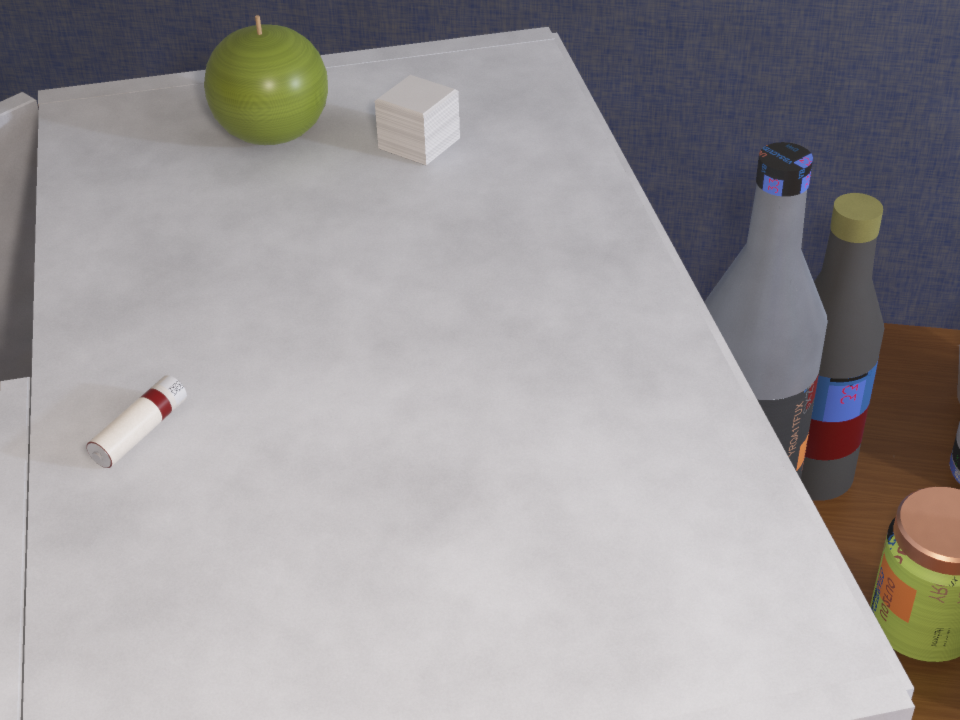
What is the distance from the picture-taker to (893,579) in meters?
0.895

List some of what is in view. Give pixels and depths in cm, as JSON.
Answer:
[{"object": "cube", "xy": [417, 119], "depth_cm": 78.2}, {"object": "battery", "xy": [136, 421], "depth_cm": 62.9}]

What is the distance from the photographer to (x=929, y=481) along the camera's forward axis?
104.3 centimetres

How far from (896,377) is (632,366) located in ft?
1.723

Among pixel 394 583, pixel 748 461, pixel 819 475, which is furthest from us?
pixel 819 475

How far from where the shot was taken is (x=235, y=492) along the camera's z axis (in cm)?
61.3

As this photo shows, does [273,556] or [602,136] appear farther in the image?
[602,136]

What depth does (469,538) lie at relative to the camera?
590mm

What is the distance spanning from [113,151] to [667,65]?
0.738 meters

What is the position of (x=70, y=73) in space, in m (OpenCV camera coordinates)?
(-0.437, -0.306, 1.553)

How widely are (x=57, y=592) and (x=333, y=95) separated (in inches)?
15.27

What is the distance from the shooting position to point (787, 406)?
0.897 metres

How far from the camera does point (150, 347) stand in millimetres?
687

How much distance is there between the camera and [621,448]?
62.8 centimetres

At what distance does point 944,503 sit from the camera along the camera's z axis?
0.892 meters

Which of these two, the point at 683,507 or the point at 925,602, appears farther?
the point at 925,602

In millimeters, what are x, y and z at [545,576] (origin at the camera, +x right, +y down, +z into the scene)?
(26, 85, 574)

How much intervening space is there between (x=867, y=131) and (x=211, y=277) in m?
0.891
